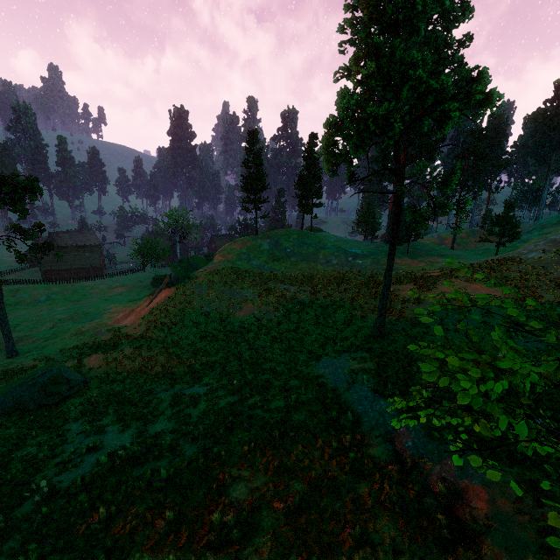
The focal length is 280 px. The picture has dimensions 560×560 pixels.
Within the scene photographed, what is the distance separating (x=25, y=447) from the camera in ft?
49.1

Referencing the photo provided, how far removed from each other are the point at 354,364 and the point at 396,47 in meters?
16.6

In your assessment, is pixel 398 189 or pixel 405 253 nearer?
pixel 398 189

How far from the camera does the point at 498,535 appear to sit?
20.7 ft

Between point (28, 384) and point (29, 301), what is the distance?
41362 millimetres

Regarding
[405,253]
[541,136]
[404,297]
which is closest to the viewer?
[404,297]

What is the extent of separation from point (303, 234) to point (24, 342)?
139 ft

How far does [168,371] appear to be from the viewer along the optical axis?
22.2 metres

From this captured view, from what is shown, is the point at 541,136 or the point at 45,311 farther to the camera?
the point at 541,136

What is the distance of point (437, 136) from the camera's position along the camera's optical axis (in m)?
14.3

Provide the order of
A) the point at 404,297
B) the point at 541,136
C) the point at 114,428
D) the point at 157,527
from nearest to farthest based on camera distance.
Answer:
the point at 157,527, the point at 114,428, the point at 404,297, the point at 541,136

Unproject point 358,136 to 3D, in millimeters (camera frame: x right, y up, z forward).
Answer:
(4272, 7852, 15273)

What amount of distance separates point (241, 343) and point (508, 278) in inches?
1024

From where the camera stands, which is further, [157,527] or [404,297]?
[404,297]

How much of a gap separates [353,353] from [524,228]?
213 feet

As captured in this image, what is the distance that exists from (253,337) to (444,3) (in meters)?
24.6

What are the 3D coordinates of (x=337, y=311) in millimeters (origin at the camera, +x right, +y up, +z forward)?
(5146, -2789, 25141)

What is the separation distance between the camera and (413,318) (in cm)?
2078

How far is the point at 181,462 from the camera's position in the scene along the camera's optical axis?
9.91 meters

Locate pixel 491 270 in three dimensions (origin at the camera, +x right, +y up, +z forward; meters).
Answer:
(21.87, 0.95, 28.98)

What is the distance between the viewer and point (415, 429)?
31.6 ft

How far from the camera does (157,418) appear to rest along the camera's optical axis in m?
14.9

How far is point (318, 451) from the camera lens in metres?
9.73
